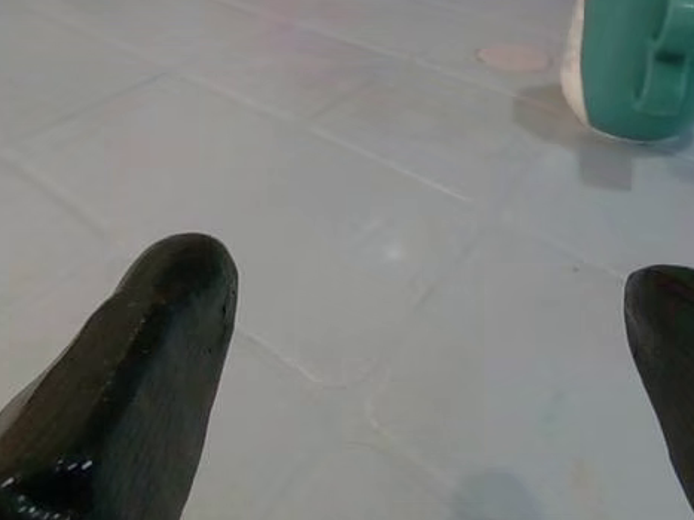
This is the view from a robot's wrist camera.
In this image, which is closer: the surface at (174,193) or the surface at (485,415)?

surface at (485,415)

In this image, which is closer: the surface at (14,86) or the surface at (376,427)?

surface at (376,427)

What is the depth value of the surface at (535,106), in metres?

0.320

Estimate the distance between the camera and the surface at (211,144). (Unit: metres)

0.289

